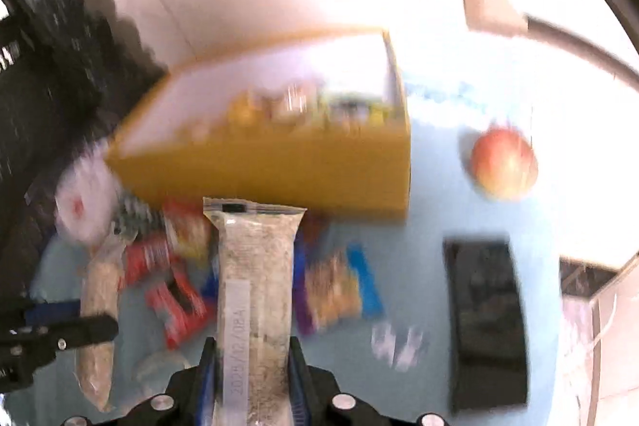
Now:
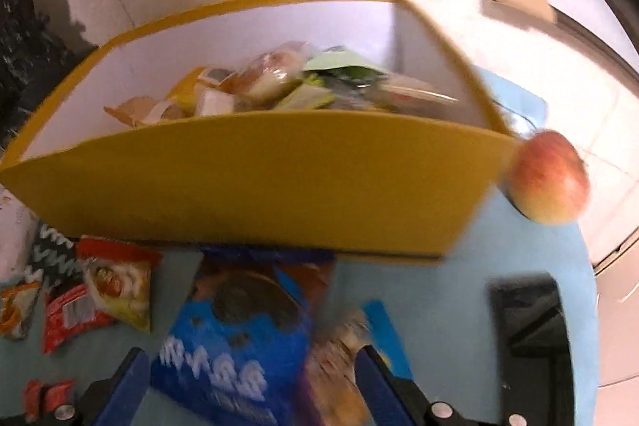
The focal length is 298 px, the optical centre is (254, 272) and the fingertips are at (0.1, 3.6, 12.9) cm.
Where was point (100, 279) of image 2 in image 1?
[177, 226]
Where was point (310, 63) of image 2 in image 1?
[319, 90]
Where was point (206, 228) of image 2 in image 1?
[250, 195]
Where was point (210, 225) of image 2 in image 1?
[252, 194]
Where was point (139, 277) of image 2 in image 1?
[204, 225]
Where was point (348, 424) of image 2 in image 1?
[328, 320]
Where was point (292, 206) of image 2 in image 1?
[300, 184]
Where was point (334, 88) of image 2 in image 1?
[334, 110]
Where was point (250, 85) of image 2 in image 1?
[280, 109]
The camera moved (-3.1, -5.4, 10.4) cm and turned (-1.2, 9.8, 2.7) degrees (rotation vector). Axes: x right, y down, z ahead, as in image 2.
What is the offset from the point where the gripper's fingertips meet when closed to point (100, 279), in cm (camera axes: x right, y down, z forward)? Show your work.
Same point in image 1: (177, 226)
Lens distortion: significant, but it mostly cancels in the depth
Without the rotation = (177, 226) rotated by (1.2, -9.8, -2.7) degrees = (117, 222)
Parallax in y = 222 - 279 = -57 px
Pixels from centre = 222 - 272 = -50 px
Depth = (focal length · move down - pixels from centre · move ahead) / parallax = (298 · (-5.4) - (-50) · 10.4) / (-57) = (-1609.2 - (-520)) / (-57) = -1089.2 / (-57) = 19.1 cm
Right of the camera ≈ -10.9 cm
Down from the camera ≈ 0.5 cm
Offset = (right, down, depth) - fingertips = (-10.9, 0.5, 19.1) - (0.1, 3.6, 12.9) = (-11.0, -3.1, 6.2) cm
Between the fingers? no
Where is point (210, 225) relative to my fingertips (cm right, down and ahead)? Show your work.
Same point in image 1: (252, 194)
Lens distortion: small
Without the rotation = (252, 194) rotated by (1.2, -9.8, -2.7) degrees = (196, 187)
Parallax in y = 187 - 225 = -38 px
Pixels from centre = 187 - 272 = -85 px
Depth = (focal length · move down - pixels from centre · move ahead) / parallax = (298 · (-5.4) - (-85) · 10.4) / (-38) = (-1609.2 - (-884)) / (-38) = -725.2 / (-38) = 19.1 cm
Right of the camera = (x - centre x) · depth / focal length = (210 - 254) · 19.1 / 298 = -2.8 cm
Down from the camera = (y - centre y) · depth / focal length = (225 - 272) · 19.1 / 298 = -3.0 cm
Offset = (right, down, depth) - fingertips = (-2.8, -3.0, 19.1) - (0.1, 3.6, 12.9) = (-2.9, -6.6, 6.2) cm
Between the fingers? no
